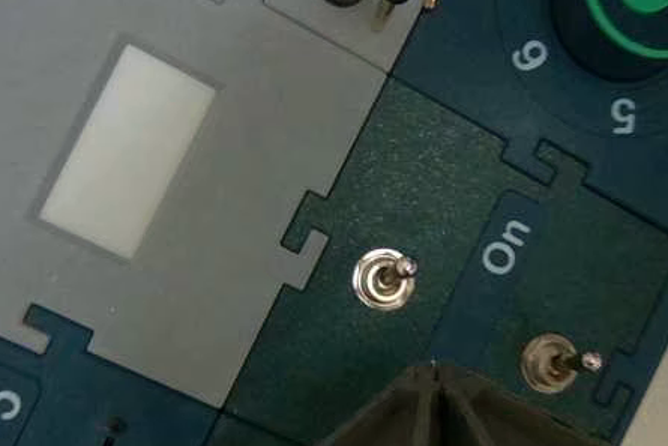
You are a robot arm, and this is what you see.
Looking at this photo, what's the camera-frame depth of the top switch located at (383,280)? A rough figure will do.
The top switch located at (383,280) sits about 18 centimetres away.
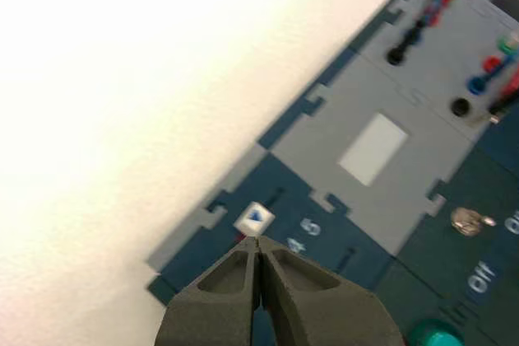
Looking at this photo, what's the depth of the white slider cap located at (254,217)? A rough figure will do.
The white slider cap located at (254,217) sits about 20 centimetres away.
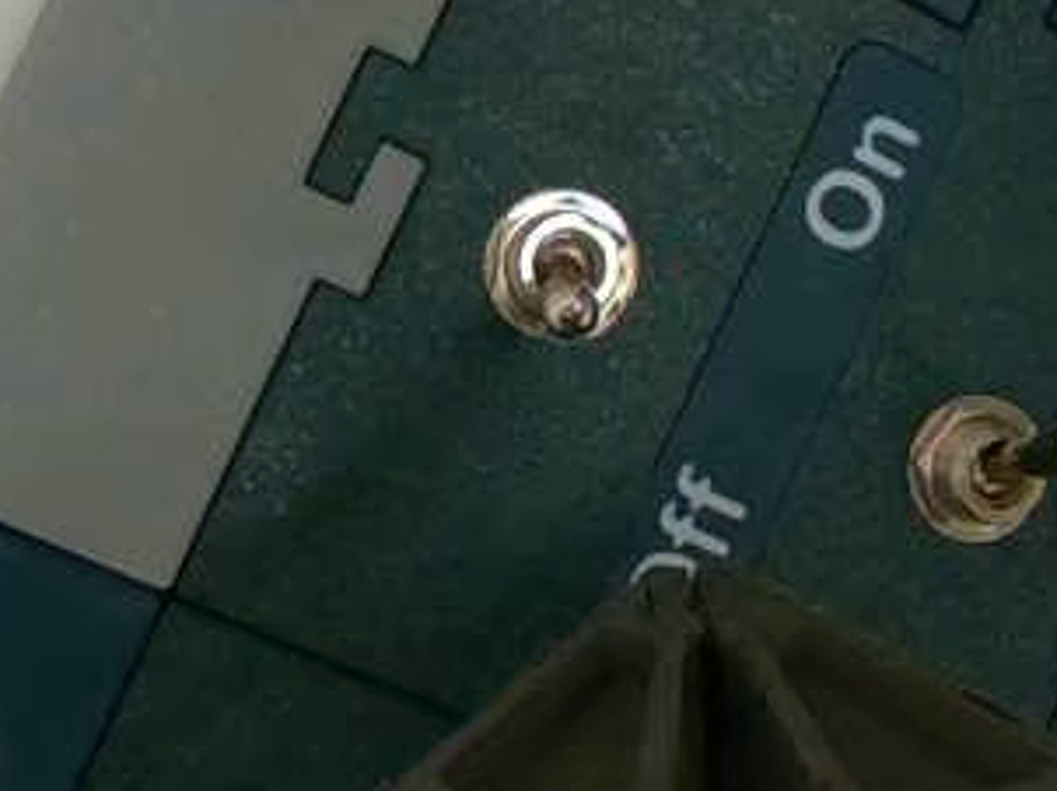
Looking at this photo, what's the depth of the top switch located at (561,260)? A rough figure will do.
The top switch located at (561,260) sits about 17 centimetres away.
